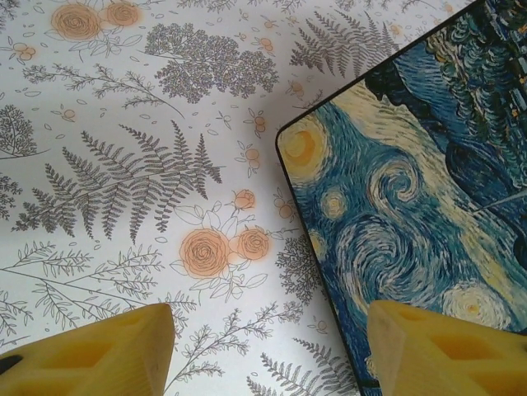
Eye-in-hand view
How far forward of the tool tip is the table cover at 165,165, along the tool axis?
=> 189 mm
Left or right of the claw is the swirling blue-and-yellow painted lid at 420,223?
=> Right
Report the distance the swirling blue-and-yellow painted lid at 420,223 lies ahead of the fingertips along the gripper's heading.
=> 99 mm
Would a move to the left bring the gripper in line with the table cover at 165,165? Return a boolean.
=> True
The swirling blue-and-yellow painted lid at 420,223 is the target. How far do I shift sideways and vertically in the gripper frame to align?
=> Right 91 mm, then down 26 mm
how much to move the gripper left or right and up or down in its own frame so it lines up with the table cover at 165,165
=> Left 89 mm, then down 22 mm
